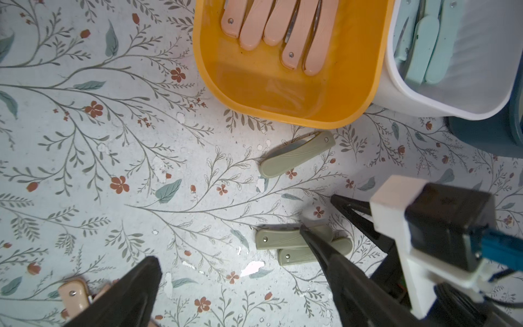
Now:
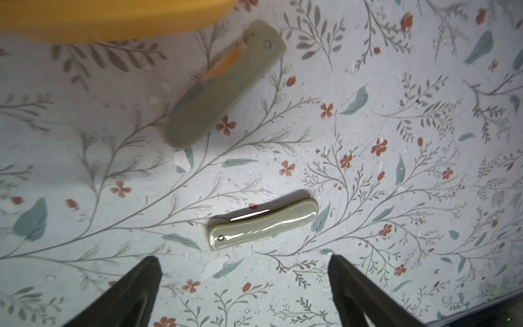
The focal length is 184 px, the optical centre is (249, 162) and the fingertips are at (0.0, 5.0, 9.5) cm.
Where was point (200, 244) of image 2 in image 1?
[250, 245]
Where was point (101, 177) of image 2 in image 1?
[215, 179]
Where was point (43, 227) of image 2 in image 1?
[171, 196]
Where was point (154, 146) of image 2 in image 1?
[250, 171]
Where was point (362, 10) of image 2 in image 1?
[377, 137]
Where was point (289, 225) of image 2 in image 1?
[310, 254]
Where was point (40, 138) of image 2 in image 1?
[198, 148]
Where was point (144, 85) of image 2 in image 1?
[258, 138]
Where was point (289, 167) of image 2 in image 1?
[320, 212]
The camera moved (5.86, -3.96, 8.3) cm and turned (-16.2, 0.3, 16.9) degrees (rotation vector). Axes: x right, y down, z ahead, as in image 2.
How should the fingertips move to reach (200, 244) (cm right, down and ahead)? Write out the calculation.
Same point in image 1: (250, 245)
Lens distortion: small
Corrected for the turn = (250, 245) rotated by (16.2, -0.3, -16.9) degrees = (264, 185)
Parallax in x = 264 - 200 = 64 px
Pixels from centre = 264 - 249 = 15 px
Depth = (focal length · move right - pixels from centre · move ahead) / parallax = (184 · 5.86 - 15 · 8.3) / 64 = (1078.24 - 124.5) / 64 = 953.74 / 64 = 14.9 cm
Right of the camera ≈ -4.0 cm
Down from the camera ≈ 6.2 cm
From the fingertips = (right, down, depth) - fingertips = (-4.0, 6.2, 14.9) - (0.0, 5.0, 9.5) = (-4.0, 1.2, 5.4) cm
Would the fingertips close on that exact spot? no
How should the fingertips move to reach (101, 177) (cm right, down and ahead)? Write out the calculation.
Same point in image 1: (215, 179)
Lens distortion: small
Corrected for the turn = (215, 179) rotated by (16.2, -0.3, -16.9) degrees = (213, 137)
Parallax in x = 213 - 101 = 112 px
Pixels from centre = 213 - 249 = -36 px
Depth = (focal length · move right - pixels from centre · move ahead) / parallax = (184 · 5.86 - (-36) · 8.3) / 112 = (1078.24 - (-298.8)) / 112 = 1377.04 / 112 = 12.3 cm
Right of the camera = (x - centre x) · depth / focal length = (101 - 249) · 12.3 / 184 = -9.9 cm
Down from the camera = (y - centre y) · depth / focal length = (177 - 162) · 12.3 / 184 = 1.0 cm
From the fingertips = (right, down, depth) - fingertips = (-9.9, 1.0, 12.3) - (0.0, 5.0, 9.5) = (-9.9, -4.0, 2.8) cm
Would the fingertips close on that exact spot? no
